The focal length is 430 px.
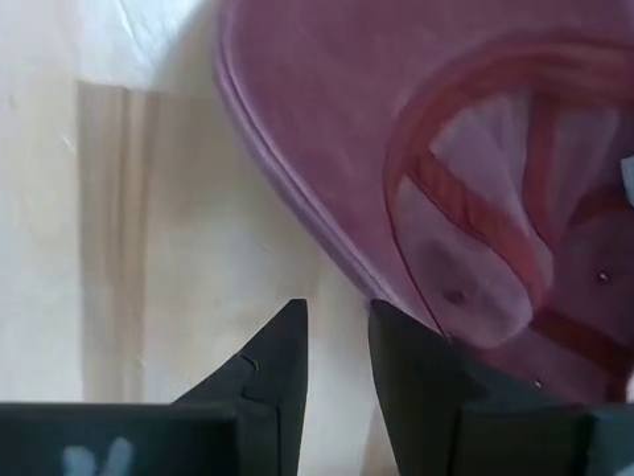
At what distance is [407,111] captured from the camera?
0.159 metres

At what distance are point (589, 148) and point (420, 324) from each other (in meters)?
0.153

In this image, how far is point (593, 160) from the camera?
0.639ft

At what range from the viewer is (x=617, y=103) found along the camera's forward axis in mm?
184

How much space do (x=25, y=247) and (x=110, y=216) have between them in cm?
2.4

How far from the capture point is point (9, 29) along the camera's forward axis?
10.4 cm

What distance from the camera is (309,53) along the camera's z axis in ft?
0.452

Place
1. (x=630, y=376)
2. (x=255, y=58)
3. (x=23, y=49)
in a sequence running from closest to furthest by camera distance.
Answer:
(x=23, y=49)
(x=255, y=58)
(x=630, y=376)

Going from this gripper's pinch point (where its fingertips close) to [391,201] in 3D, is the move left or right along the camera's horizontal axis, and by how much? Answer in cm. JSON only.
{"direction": "right", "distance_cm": 2.2}

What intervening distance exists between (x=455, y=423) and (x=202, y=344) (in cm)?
11.3

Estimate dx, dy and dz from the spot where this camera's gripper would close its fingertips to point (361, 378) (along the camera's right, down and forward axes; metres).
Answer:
(0.015, 0.046, 0.089)

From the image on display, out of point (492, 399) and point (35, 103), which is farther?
point (35, 103)

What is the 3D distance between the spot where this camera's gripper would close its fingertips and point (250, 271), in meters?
0.056

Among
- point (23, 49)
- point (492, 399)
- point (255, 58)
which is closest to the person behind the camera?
point (492, 399)

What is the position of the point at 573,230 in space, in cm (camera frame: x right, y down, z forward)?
(11.8, -0.3, 20.2)

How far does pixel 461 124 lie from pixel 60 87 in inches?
5.57

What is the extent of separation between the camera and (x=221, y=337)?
6.22 inches

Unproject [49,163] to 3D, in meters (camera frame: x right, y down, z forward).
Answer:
(-0.075, -0.021, 0.116)

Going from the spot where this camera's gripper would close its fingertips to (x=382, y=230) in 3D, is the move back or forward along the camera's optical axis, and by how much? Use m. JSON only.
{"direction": "forward", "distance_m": 0.051}

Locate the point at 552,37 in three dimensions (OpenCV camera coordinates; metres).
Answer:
(0.088, -0.075, 0.165)

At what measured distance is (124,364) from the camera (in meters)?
0.142

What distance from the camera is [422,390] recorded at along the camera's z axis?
2.85 inches

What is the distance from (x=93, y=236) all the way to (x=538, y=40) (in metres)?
0.172

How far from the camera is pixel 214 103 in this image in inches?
5.27

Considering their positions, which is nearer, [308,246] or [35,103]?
[35,103]

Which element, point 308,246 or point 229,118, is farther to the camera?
point 308,246

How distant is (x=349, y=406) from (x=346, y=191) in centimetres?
10.9
